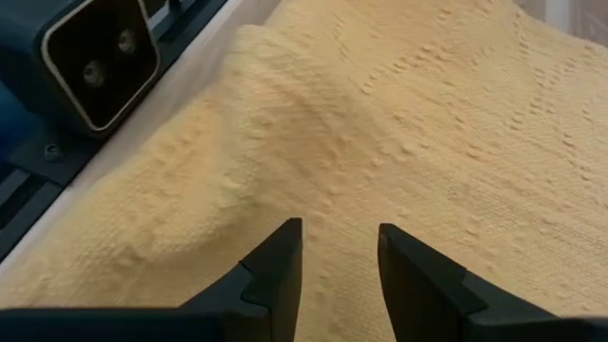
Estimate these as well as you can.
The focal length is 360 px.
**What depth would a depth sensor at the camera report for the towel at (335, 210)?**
Looks like 5.5 inches.

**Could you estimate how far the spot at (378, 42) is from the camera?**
I'd say 7.3 inches.

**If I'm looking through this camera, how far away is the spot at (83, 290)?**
Roughly 4.0 inches from the viewpoint.

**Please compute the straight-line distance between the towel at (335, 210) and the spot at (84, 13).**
Somewhere around 4.2 inches.

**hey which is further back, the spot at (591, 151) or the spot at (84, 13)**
The spot at (591, 151) is the farther one.

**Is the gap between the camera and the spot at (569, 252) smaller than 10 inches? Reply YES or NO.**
YES

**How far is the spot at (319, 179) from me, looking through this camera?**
Roughly 5.7 inches.

